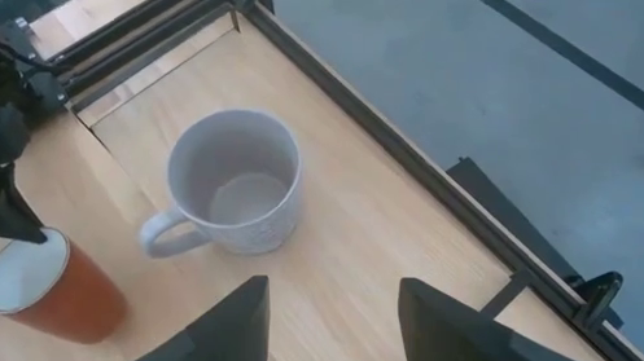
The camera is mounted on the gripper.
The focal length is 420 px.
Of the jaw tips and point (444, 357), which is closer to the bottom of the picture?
point (444, 357)
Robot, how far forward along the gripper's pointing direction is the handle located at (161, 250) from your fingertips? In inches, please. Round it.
approx. 8 in
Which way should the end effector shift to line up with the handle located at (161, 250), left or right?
left
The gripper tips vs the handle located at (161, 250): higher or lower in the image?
lower
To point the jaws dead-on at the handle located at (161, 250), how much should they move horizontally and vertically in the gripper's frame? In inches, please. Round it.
5 in to the left, 3 in down
